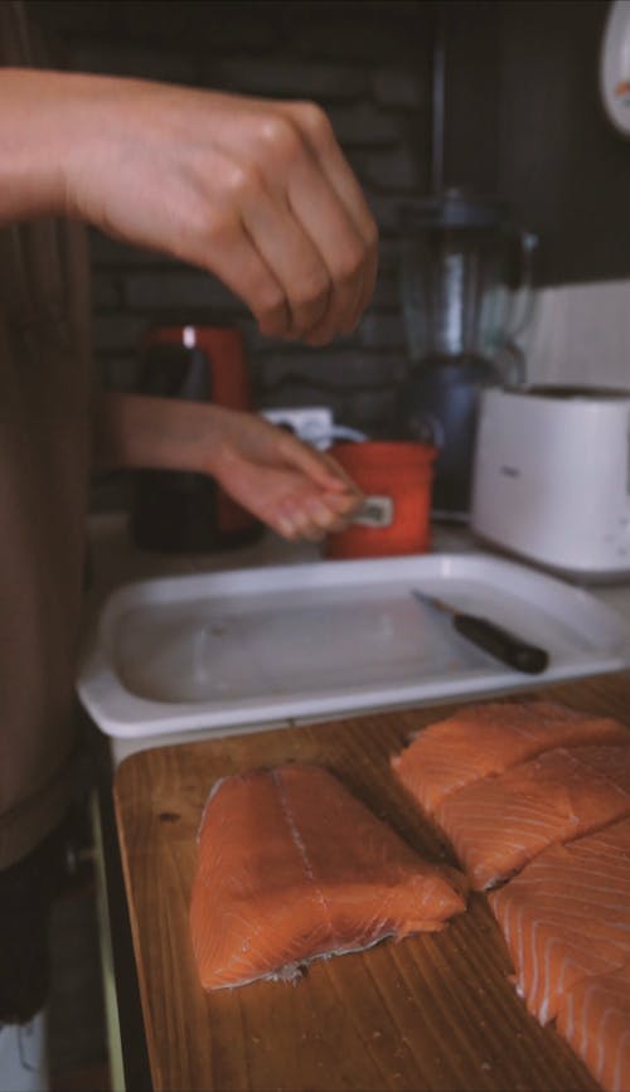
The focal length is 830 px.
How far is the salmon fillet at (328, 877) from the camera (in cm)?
53.9
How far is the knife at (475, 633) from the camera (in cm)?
90.6
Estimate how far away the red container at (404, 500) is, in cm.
129.0
